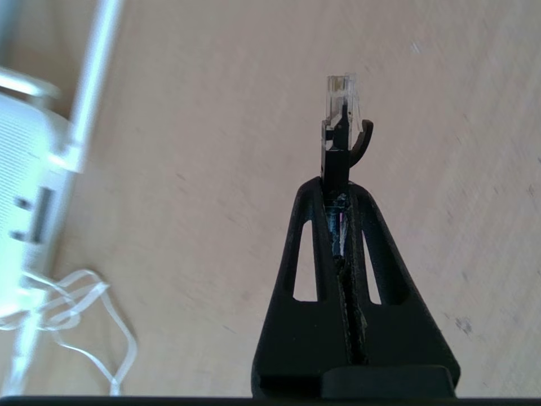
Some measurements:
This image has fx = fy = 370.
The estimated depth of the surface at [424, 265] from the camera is 273 mm.
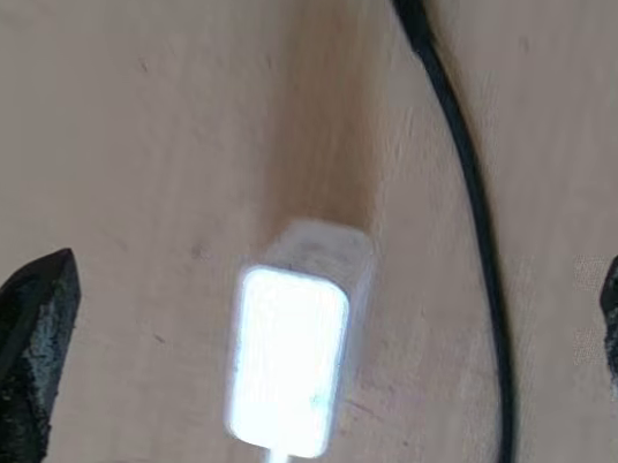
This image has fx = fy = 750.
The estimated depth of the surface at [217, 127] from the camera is 260 mm.
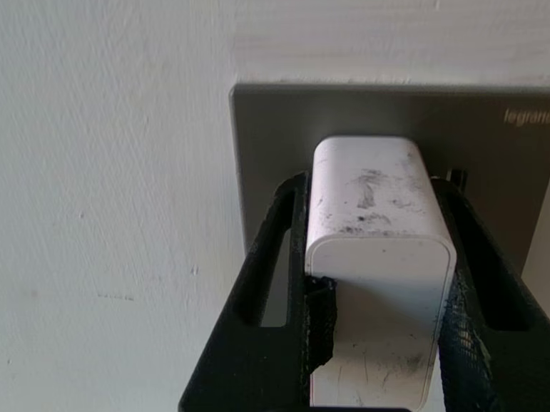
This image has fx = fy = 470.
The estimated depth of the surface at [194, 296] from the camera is 173 mm.
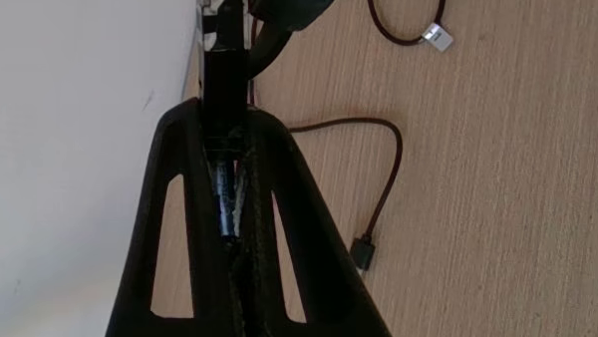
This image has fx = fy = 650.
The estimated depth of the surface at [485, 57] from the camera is 417 mm.
